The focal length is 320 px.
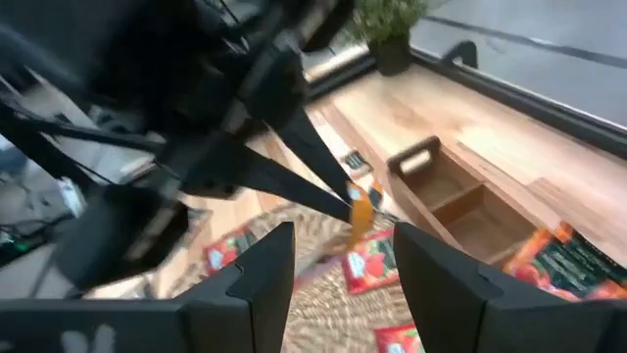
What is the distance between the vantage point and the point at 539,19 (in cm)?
223.4

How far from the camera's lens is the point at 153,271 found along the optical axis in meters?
0.166

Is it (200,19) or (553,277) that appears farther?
(553,277)

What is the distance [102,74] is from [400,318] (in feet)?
0.988

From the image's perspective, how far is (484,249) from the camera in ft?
1.044

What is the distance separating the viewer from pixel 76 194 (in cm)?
61.3

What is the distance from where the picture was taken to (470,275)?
0.068 meters

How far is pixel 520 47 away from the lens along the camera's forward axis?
206.4 centimetres

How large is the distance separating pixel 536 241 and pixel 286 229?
24.5cm

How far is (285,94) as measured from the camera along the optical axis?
133 mm

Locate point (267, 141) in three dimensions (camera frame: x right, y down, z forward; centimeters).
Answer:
(-9.4, -7.3, 64.8)

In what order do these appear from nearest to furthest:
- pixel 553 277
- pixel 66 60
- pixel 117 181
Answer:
pixel 66 60, pixel 553 277, pixel 117 181

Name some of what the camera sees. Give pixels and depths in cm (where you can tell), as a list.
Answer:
- small brown wooden tray [451,191]
- sachet [360,212]: 13.3 cm

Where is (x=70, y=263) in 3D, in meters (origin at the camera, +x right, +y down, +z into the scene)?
(-0.095, 0.033, 0.122)

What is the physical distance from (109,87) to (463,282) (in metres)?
0.120

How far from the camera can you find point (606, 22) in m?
1.927

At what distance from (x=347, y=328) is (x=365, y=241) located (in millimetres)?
101

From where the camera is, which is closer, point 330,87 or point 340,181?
point 340,181
